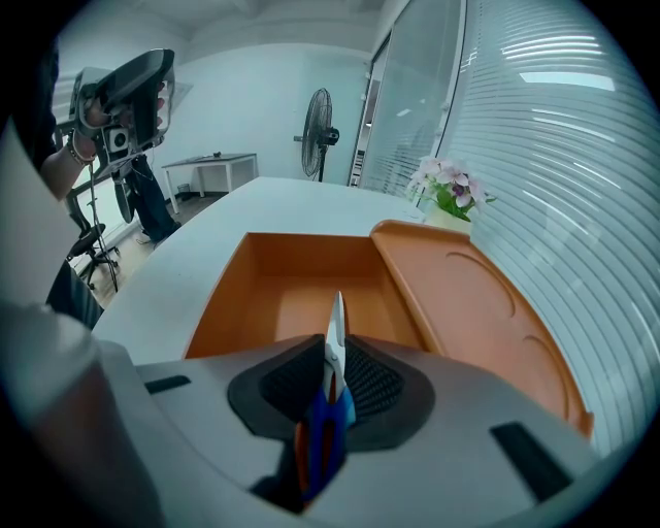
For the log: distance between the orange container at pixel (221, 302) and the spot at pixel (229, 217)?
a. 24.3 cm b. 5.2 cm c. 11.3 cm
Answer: a
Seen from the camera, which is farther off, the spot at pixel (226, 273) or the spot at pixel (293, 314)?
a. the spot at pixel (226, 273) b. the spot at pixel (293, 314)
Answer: b
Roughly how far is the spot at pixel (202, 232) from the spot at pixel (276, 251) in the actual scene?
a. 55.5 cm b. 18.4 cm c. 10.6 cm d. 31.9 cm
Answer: b
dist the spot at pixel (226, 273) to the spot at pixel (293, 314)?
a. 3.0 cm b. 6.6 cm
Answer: b
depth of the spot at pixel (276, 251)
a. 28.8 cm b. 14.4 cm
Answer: b
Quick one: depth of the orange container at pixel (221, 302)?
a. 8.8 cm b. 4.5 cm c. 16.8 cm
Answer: a
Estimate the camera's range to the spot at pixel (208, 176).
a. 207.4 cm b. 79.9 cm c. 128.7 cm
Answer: a
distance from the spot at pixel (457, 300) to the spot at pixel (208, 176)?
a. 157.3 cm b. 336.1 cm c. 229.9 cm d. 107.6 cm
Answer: b
